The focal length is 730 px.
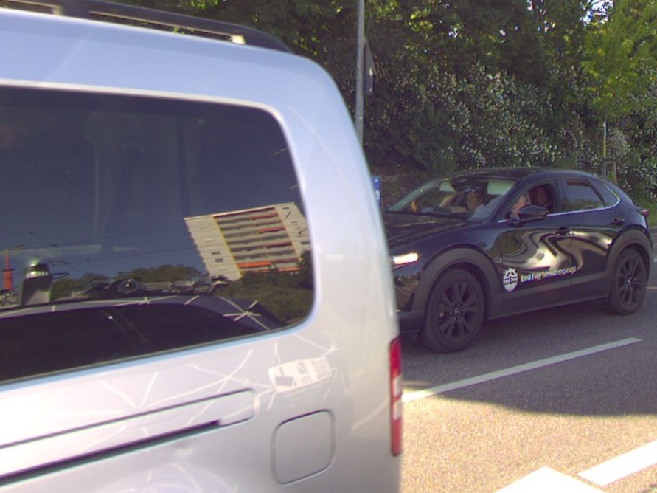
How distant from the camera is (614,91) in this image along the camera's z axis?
20.2m

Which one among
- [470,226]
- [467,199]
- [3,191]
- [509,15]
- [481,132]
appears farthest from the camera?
[481,132]

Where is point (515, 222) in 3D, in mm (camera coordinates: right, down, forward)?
(1723, -210, 6604)

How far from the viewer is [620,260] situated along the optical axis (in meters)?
7.45

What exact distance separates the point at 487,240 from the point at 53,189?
5024 mm

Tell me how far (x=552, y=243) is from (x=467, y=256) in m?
1.13

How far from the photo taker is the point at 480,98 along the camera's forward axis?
20.7 m

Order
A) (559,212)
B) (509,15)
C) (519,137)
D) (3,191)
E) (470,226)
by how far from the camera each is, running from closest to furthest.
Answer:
(3,191)
(470,226)
(559,212)
(509,15)
(519,137)

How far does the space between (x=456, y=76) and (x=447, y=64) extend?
450mm

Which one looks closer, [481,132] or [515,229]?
[515,229]

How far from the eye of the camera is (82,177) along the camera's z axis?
1516 millimetres

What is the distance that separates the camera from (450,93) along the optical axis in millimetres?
20209

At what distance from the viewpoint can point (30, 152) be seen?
145 cm

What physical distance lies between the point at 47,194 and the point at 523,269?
5630mm

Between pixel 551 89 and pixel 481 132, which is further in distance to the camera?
pixel 551 89

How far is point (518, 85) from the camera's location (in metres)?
23.4

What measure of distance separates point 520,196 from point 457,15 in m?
8.62

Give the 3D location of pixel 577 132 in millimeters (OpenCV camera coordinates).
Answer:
(8353, -3639, 23720)

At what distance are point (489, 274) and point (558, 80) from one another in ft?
65.6

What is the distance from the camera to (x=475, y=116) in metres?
20.7

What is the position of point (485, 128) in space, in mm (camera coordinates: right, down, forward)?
(4404, -3160, 19907)

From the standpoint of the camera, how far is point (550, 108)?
2254cm

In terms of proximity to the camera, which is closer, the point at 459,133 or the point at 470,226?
the point at 470,226
